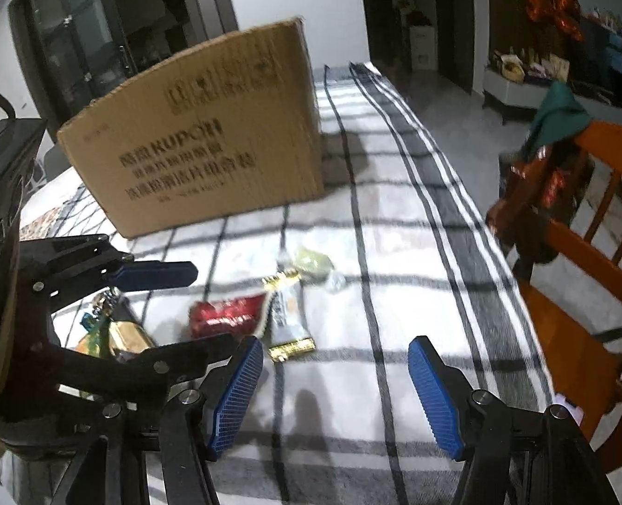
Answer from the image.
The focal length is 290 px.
The camera sees the red packet at 227,315 at a depth of 16.7 centimetres.
The green candy at 313,261 is at a depth of 19.3 centimetres.
The distance separating the green candy at 313,261 and the red packet at 227,315 is roughly 6.7 centimetres.
Between the cardboard box at 206,138 and the gold-and-green packets at 113,338, the distance is 17.2 centimetres.
The estimated depth of the cardboard box at 206,138 from the camera is 19.5 centimetres.
The distance of the surface at 244,175 from the surface at 538,229 is about 39.0 centimetres.
The camera is separated from the gold-and-green packets at 113,338 by 18.1 centimetres.
Looking at the surface at 244,175 and the surface at 371,164, the one further back is the surface at 371,164.
